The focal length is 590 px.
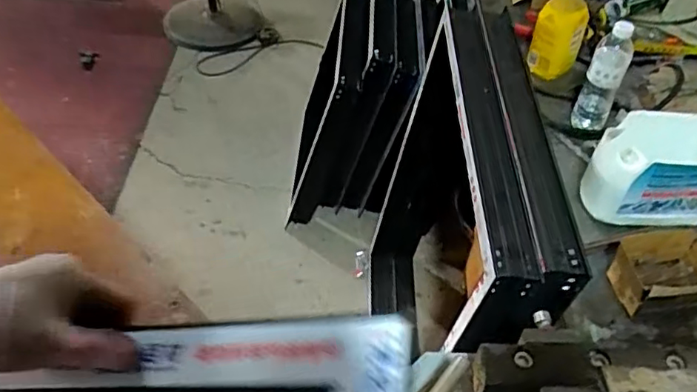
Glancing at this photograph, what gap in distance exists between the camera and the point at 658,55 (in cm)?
132.8

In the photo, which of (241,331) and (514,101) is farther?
(514,101)

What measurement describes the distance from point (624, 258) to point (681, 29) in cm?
74.3

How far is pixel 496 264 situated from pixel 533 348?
222mm

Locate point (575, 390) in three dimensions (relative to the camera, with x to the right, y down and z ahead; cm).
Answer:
(21.9, 18.8, 56.3)

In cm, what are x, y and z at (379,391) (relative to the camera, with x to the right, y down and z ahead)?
(1.7, 10.9, 32.8)

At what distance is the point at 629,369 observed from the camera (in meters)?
0.564

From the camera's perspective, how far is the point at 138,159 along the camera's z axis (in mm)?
2281

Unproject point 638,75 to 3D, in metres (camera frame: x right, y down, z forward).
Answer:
(0.635, -0.265, 1.284)

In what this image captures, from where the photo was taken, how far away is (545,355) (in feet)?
1.909

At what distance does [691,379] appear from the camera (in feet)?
1.839

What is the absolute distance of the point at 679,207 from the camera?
93.1 cm

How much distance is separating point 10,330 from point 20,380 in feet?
0.131

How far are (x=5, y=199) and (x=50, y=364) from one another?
447mm

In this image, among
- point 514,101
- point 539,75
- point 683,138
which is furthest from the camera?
point 539,75

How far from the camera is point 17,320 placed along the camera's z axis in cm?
38.9

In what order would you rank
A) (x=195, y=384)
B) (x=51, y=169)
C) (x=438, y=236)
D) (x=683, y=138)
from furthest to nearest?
(x=438, y=236)
(x=683, y=138)
(x=51, y=169)
(x=195, y=384)

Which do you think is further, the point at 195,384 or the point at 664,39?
the point at 664,39

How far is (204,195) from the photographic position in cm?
221.2

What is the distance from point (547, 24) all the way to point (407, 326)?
1054 millimetres

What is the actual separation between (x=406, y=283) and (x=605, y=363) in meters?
1.515

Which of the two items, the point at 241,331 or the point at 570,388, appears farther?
the point at 570,388

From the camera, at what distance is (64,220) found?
0.753m
